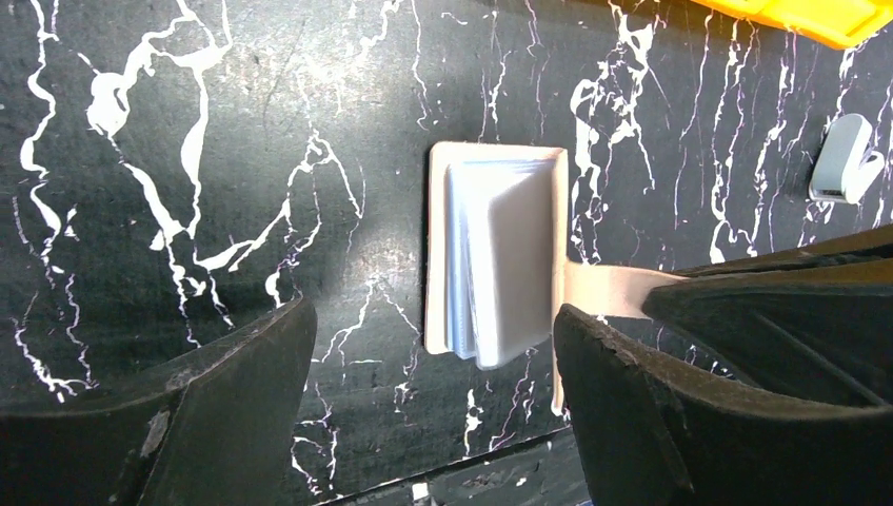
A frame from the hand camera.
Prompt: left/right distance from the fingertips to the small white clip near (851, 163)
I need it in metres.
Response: About 0.331 m to the right.

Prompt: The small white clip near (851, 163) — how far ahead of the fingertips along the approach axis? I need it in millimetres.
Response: 205 mm forward.

